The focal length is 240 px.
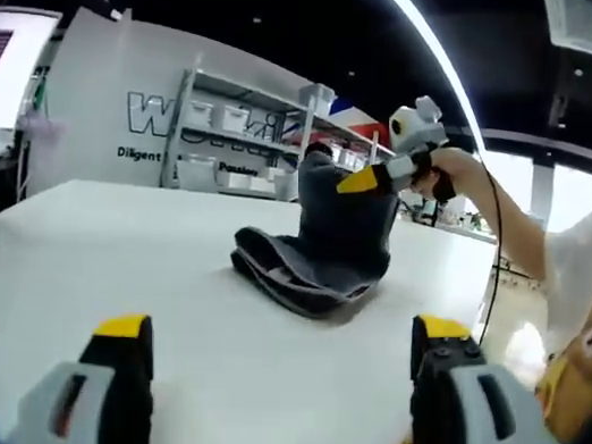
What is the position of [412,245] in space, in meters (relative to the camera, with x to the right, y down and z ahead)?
(0.395, 0.085, 0.741)

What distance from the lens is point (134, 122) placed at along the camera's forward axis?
78.84 inches

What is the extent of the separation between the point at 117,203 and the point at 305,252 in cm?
56.0

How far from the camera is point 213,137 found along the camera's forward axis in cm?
267.6

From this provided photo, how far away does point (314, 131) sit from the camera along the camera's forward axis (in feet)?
12.028

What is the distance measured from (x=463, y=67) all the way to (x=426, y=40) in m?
1.358

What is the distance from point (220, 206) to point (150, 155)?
206.1 centimetres

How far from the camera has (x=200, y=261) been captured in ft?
1.062

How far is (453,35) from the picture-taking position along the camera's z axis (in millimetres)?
1723

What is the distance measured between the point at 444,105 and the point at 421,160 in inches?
188.22

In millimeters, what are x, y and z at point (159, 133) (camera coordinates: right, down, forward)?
(-1544, -980, 2235)

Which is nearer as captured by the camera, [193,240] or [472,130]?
[193,240]

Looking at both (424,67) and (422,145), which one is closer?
(422,145)

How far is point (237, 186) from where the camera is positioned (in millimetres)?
2475

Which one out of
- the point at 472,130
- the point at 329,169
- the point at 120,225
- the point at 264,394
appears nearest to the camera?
the point at 264,394

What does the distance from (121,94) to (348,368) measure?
292.4cm

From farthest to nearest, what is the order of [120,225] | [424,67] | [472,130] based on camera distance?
[472,130]
[424,67]
[120,225]

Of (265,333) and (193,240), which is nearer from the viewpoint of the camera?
(265,333)

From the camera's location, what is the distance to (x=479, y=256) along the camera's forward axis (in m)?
0.732

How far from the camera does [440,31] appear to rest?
1.744m

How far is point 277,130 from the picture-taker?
3.215 meters

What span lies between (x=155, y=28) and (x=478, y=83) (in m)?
4.656

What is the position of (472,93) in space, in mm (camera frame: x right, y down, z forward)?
(3113, -2181, 2849)
